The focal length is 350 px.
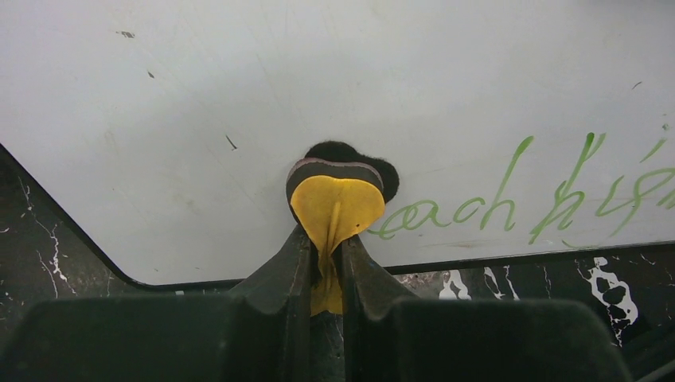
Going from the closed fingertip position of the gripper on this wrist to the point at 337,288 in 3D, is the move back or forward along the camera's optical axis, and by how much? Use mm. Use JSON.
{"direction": "back", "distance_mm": 23}

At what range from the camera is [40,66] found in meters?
0.11

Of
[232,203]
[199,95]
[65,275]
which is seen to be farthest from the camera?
[65,275]

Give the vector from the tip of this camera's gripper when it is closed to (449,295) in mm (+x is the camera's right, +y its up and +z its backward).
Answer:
(79, -48, -72)

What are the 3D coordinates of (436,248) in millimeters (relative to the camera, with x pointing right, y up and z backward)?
(46, -24, -151)

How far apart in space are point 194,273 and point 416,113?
137mm

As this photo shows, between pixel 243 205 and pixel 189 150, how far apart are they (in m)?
0.03

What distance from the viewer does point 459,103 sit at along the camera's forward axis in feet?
0.36

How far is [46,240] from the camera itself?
8.05 inches

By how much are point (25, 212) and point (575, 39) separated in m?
0.28

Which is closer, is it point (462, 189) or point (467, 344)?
point (467, 344)

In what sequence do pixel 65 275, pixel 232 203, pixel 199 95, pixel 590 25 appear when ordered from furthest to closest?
1. pixel 65 275
2. pixel 232 203
3. pixel 199 95
4. pixel 590 25

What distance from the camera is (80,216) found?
0.520 feet

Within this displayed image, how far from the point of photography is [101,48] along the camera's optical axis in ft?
0.36

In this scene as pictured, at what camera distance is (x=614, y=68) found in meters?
0.10

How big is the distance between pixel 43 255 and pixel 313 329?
0.551 feet

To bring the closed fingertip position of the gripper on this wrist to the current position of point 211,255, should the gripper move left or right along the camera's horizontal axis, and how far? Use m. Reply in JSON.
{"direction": "left", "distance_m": 0.056}

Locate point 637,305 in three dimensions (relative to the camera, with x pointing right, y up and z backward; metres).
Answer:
(0.209, -0.076, -0.232)

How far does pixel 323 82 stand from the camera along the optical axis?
4.39 inches

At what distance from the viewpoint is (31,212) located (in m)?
0.21

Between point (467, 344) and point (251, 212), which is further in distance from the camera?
point (251, 212)

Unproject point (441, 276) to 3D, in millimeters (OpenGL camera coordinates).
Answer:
(71, -53, -222)

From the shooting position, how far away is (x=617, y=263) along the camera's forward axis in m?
0.23

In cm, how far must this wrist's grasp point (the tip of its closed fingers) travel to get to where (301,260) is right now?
4.9

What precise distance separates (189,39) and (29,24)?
5.2cm

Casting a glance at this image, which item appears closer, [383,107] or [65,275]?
[383,107]

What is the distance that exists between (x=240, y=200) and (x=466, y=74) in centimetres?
9.8
